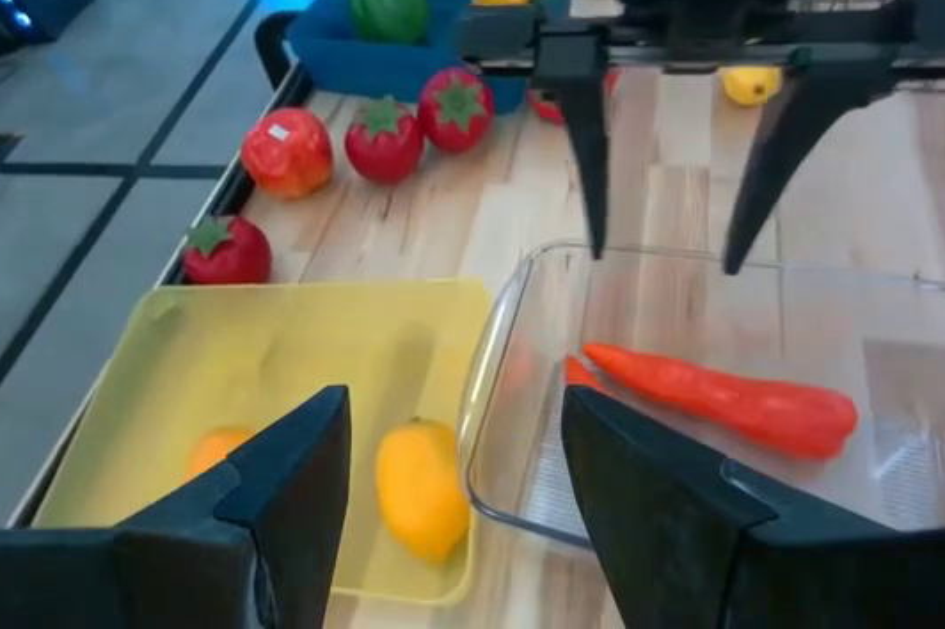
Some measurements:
the lemon alignment move from the gripper's centerline: 0.1 cm left / 13.7 cm down
the yellow bin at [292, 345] forward distance from tips along the tool axis: 30.9 cm
measured depth of the lemon: 30.8 cm
the yellow bin lateral offset from jaws: 9.6 cm left
